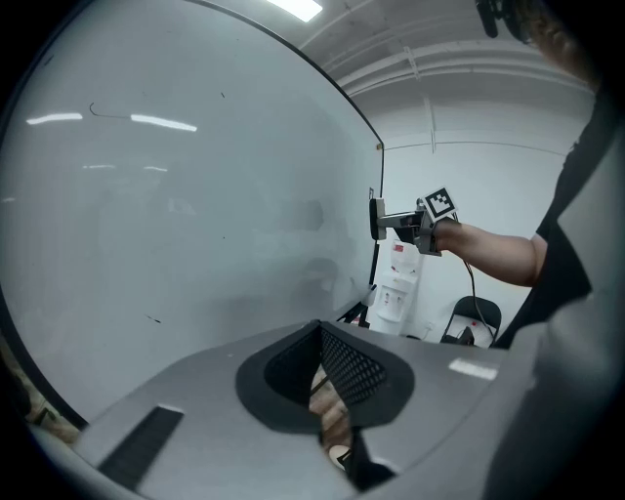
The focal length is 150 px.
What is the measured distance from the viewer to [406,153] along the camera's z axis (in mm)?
1231

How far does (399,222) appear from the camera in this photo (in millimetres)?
318

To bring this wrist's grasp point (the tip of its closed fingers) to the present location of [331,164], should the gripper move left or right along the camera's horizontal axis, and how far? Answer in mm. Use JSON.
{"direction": "right", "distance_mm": 42}

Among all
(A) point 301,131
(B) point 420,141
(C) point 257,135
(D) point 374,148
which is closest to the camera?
(C) point 257,135

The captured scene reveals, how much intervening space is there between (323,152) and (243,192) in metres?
0.26

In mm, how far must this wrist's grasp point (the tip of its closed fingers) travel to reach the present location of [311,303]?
348

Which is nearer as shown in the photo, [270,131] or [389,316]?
[270,131]

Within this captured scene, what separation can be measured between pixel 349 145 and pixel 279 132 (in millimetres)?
299

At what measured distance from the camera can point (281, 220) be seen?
12.22 inches

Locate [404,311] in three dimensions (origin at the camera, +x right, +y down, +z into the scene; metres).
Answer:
(0.815, 0.569, 1.157)

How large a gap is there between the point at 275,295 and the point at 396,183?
5.168ft

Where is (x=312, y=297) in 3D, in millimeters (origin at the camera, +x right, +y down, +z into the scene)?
(-4, 151, 439)

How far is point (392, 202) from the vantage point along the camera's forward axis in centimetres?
137.4

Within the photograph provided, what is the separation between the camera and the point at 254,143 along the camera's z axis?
23.0 centimetres

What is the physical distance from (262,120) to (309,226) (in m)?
0.26

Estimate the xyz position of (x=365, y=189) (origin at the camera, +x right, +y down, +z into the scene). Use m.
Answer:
(0.222, -0.253, 0.598)

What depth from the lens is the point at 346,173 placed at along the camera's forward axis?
466 millimetres

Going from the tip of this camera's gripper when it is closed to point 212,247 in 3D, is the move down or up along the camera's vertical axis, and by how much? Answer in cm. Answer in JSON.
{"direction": "up", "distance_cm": 5.5}

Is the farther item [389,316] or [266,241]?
[389,316]

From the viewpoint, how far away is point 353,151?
477 mm

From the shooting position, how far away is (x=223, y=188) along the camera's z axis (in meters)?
0.21

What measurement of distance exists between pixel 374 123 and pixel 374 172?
1.50 metres

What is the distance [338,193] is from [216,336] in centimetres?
48.8

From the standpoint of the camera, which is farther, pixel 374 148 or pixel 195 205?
pixel 374 148

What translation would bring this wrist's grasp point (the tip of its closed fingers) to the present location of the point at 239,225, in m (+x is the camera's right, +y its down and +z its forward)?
(-0.140, -0.095, 0.135)

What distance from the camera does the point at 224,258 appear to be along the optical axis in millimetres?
233

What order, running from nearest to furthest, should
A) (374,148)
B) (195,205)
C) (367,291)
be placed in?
(195,205)
(374,148)
(367,291)
